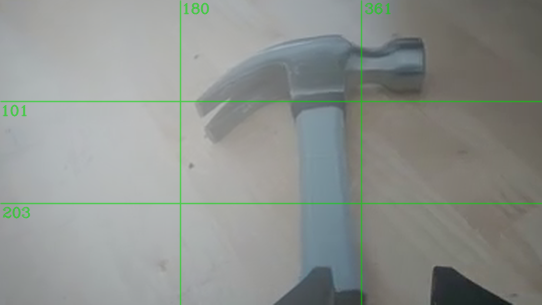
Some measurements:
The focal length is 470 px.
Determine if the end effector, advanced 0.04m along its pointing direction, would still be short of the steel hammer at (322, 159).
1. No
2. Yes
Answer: 2
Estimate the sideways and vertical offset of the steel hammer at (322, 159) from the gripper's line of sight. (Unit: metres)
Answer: left by 0.016m / up by 0.005m
